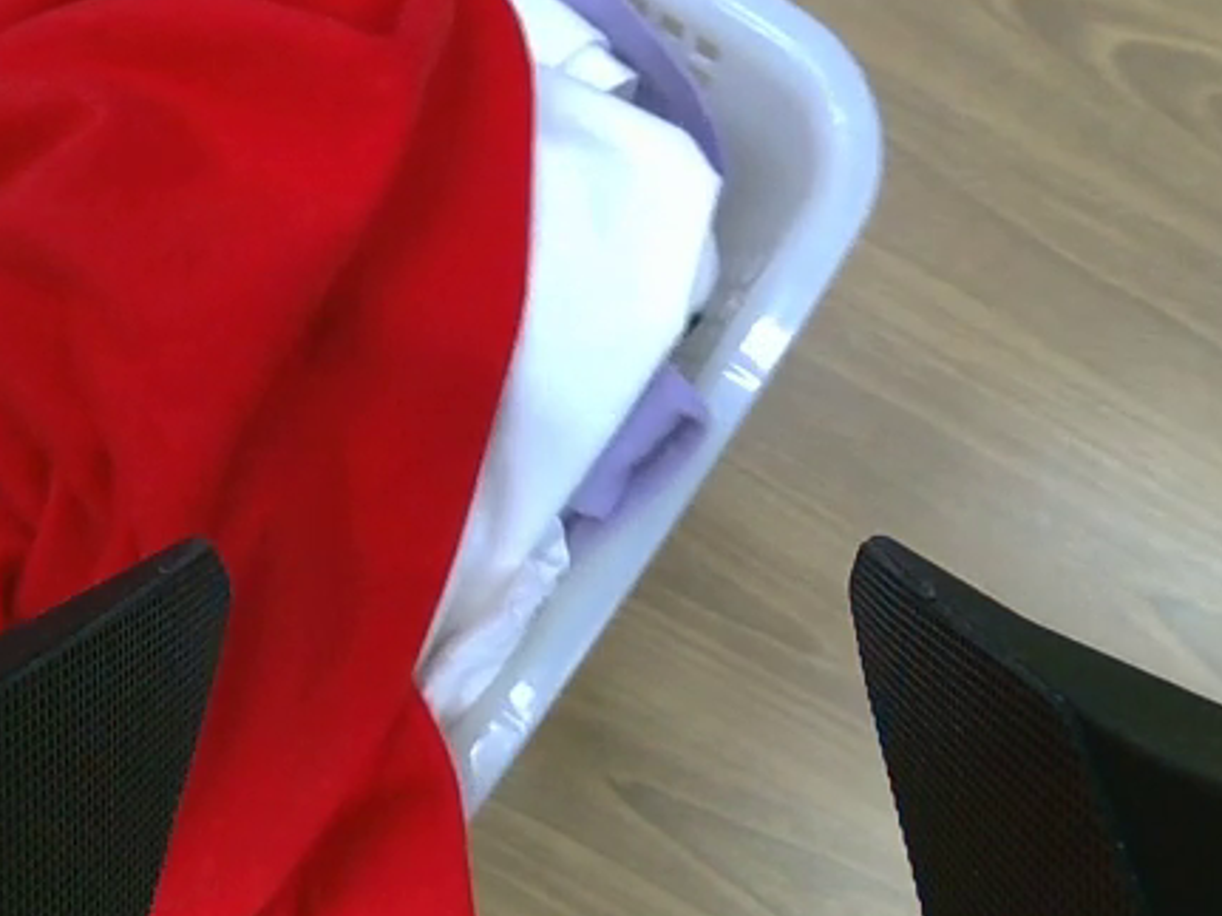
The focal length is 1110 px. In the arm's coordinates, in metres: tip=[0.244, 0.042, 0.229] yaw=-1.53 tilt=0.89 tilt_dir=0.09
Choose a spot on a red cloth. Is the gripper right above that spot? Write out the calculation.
Red cloth: at (100, 117)
Where the gripper would land: (575, 518)
Gap right in the picture ≈ -0.076 m
Gap up in the picture ≈ 0.072 m
Picture right, in the arm's axes = (cos(yaw), sin(yaw)) = (cos(-1.53), sin(-1.53)) = (0.041, -0.999)
Picture up, in the arm's axes = (-sin(yaw), cos(yaw)) = (0.999, 0.041)
Move = gap right × picture right + gap up × picture up = -0.076 × (0.041, -0.999) + 0.072 × (0.999, 0.041) = (0.069, 0.079) m
Goal = tip + move = (0.244, 0.042) + (0.069, 0.079) = (0.313, 0.121) m
Distance to move = √(0.069² + 0.079²) = 0.105 m
Lined up (within 0.02 m)? 0.105 ≥ 0.02, so no
